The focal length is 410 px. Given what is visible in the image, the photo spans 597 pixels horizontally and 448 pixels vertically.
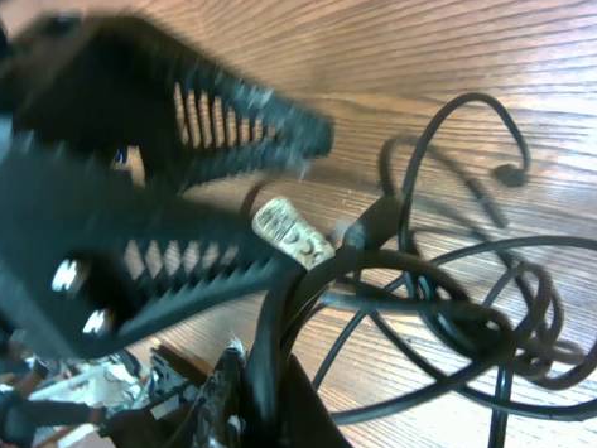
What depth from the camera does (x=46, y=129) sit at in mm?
96

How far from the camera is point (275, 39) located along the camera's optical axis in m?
0.40

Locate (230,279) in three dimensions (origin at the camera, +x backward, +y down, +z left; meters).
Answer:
(-0.108, 0.015, 0.018)

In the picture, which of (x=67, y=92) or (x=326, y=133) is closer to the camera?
(x=67, y=92)

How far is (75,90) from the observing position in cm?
10.8

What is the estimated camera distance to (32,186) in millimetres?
74

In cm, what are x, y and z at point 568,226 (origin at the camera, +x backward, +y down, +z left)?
(-27.2, 0.2, -17.2)

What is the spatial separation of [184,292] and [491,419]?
0.942 ft

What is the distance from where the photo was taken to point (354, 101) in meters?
0.35

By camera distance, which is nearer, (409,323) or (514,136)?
(514,136)

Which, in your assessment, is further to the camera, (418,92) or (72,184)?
(418,92)

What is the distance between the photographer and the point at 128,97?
0.13 metres

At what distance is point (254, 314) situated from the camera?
47.2 cm

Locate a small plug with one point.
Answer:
[294, 235]

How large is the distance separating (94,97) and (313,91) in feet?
0.93

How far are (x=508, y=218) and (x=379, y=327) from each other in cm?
14.3

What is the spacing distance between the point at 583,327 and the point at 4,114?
32.6 cm

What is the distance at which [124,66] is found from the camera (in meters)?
0.13
